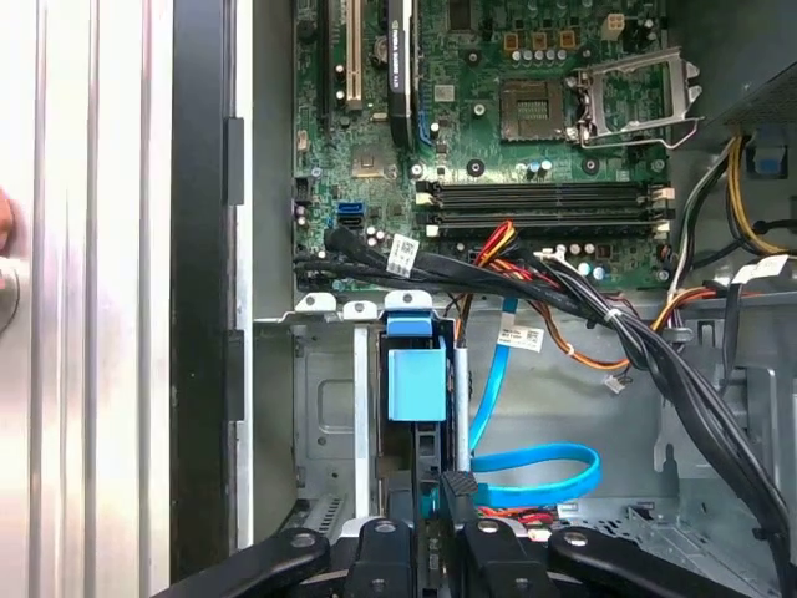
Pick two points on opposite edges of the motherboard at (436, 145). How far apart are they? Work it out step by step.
Physical size ≈ 24.0 cm
Edges: (295, 145), (663, 145)
Apparent size = 663 − 295 = 368 px
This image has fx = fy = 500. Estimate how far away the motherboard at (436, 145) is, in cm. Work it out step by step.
Depth = focal length × physical size ÷ apparent size = 500 × 24.0 ÷ 368 = 32.6 cm
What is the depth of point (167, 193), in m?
0.354
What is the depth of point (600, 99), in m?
0.319
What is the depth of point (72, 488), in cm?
34.8
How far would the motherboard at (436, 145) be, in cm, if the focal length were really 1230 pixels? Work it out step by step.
Depth = focal length × physical size ÷ apparent size = 1230 × 24.0 ÷ 368 = 80.2 cm
